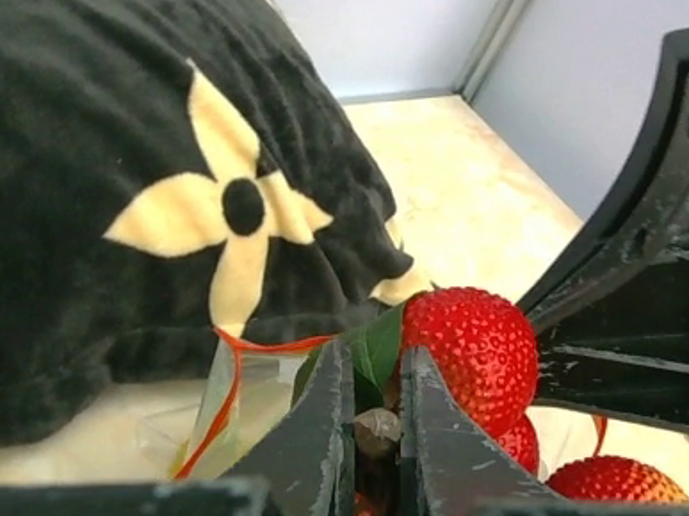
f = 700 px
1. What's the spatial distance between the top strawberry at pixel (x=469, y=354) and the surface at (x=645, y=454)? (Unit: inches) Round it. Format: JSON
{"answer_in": 21}
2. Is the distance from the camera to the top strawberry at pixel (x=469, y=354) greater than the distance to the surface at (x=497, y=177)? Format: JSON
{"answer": false}
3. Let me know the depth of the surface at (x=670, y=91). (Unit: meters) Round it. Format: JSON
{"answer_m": 0.17}
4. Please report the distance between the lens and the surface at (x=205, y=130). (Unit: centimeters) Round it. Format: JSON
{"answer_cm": 40}
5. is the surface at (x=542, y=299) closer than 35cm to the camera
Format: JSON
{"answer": true}
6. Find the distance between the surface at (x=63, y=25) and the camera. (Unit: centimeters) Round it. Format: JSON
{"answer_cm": 37}
